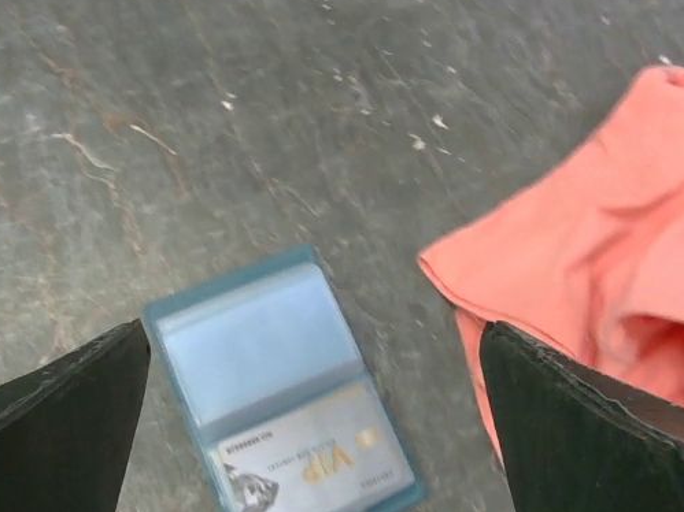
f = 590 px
The sideways direction that takes the gripper away from the salmon-pink cloth located at <679, 262> is left.
The vertical direction in the picture that takes the salmon-pink cloth located at <679, 262> to the card holder located at <311, 474> is down.
With the salmon-pink cloth located at <679, 262> as the reference, the card holder located at <311, 474> lies to the left in the picture.
